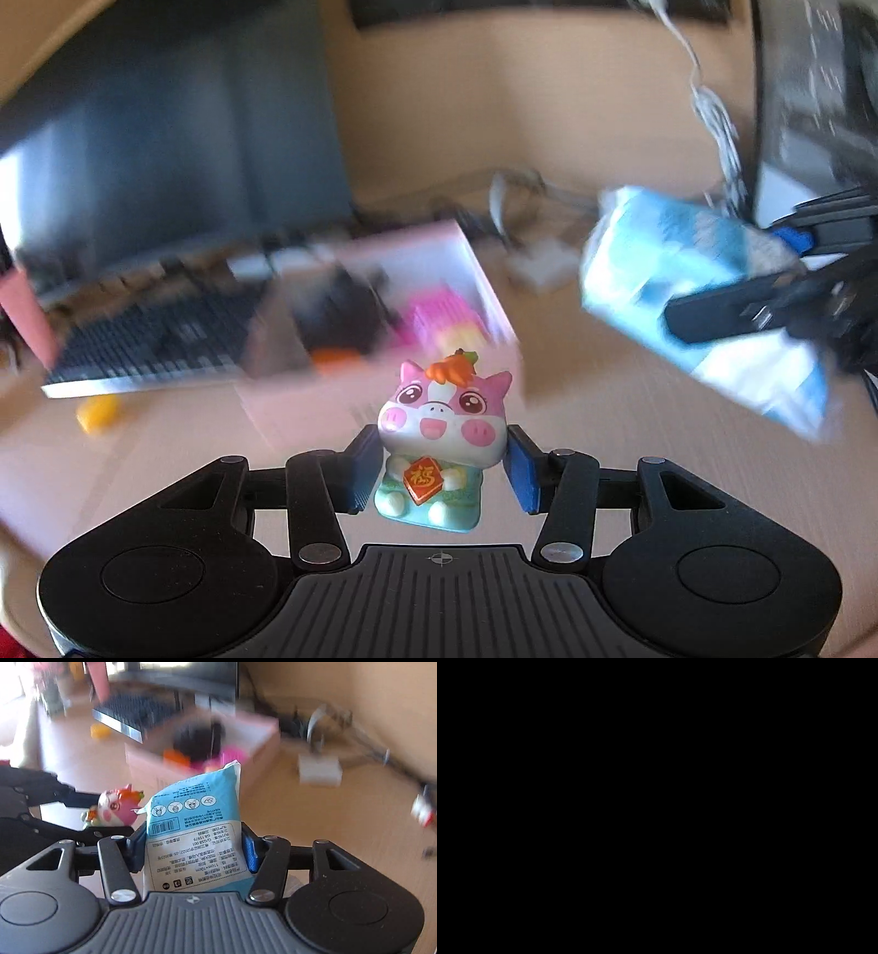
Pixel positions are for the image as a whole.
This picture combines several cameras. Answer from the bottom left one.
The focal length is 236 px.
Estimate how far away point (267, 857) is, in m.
0.077
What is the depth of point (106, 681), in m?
0.825
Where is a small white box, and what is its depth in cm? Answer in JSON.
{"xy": [319, 769], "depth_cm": 35.4}
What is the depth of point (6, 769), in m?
0.177
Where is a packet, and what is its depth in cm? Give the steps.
Location: (193, 826)
Edge pixels: (146, 826), (241, 829)
Span in the image = sqrt((241 - 146)^2 + (829 - 826)^2) = 95 px
True span ≈ 4.9 cm
Depth = focal length * true span / span in the image = 236 * 4.9 / 95 = 12.2 cm
